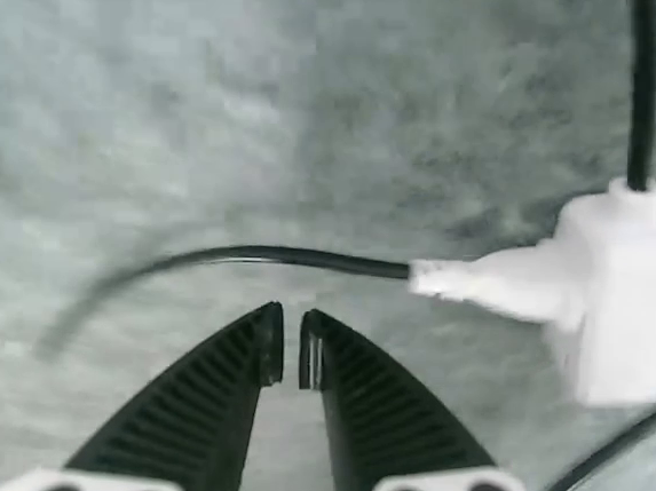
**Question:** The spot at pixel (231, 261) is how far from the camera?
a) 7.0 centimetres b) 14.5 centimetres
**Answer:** b

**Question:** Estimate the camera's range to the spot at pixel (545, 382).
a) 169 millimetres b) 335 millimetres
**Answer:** a

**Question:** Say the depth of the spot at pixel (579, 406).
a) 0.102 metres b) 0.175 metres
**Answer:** b

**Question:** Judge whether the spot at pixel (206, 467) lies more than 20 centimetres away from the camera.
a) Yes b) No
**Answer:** b

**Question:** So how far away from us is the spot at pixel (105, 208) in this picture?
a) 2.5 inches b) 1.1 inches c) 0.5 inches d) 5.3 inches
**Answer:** d

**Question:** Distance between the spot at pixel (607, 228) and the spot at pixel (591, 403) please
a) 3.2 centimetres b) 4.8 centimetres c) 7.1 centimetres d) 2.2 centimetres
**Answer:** b

